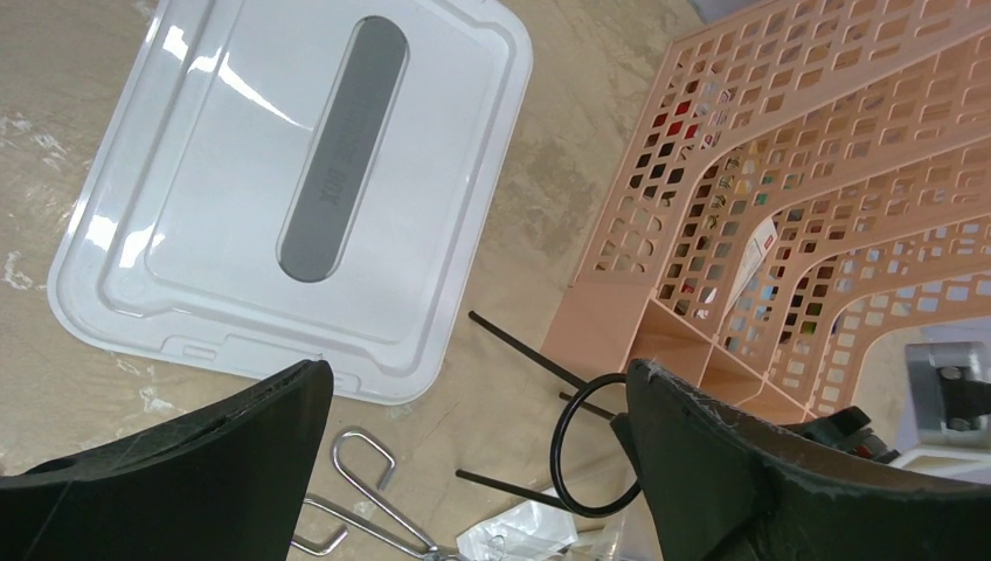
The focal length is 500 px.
The lateral offset of the white lid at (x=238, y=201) from the gripper fingertips is 13.8 centimeters to the left.
The peach organizer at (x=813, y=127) is located 38.7 centimeters from the end effector's fingertips.
The forward offset of the white lid from the gripper's fingertips along the gripper's pointing direction is 13.8 centimeters.
